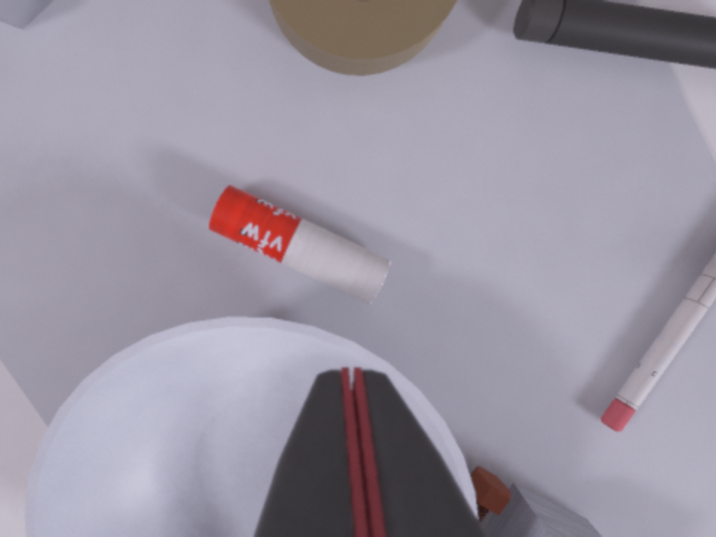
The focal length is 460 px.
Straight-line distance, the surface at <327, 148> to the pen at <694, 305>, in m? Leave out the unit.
0.149
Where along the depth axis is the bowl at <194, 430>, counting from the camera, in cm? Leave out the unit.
17.9
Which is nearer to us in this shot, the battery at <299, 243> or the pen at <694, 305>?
battery
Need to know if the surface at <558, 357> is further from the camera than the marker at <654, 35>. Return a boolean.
true
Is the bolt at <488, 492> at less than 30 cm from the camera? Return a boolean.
true
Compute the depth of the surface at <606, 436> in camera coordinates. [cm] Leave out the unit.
19.7
